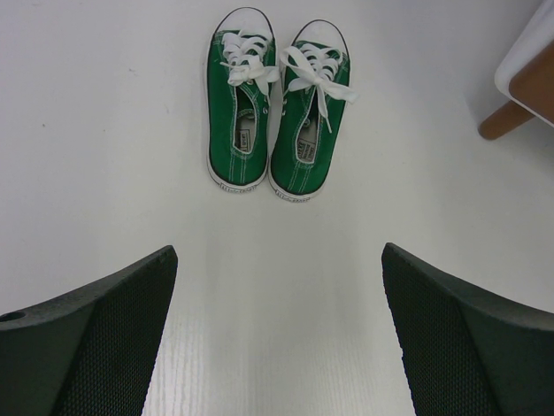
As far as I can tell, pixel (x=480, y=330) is 74 mm from the camera.
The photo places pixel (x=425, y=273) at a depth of 106 mm.
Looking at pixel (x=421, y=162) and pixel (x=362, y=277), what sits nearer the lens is pixel (x=362, y=277).
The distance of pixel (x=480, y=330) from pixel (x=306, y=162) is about 265 mm.
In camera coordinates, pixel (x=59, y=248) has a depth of 344 mm.
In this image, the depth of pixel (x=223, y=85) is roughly 374 mm.
